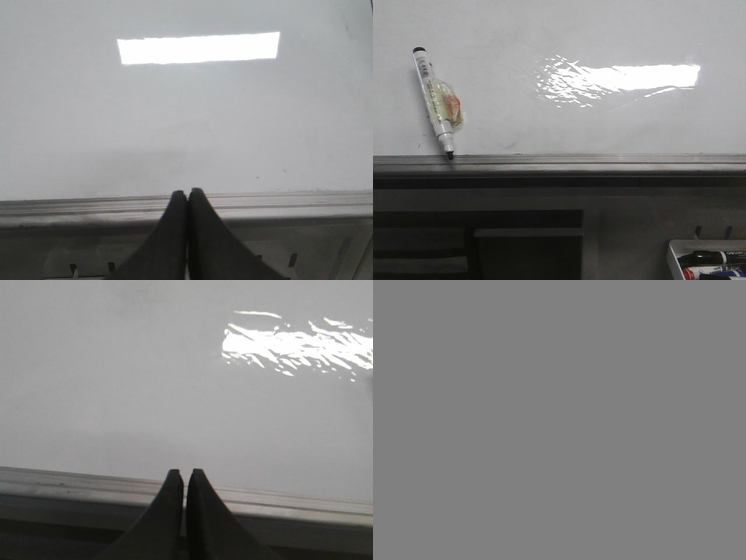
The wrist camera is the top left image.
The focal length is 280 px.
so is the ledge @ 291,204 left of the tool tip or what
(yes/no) No.
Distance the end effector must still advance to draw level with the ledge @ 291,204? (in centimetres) 8.1 centimetres.
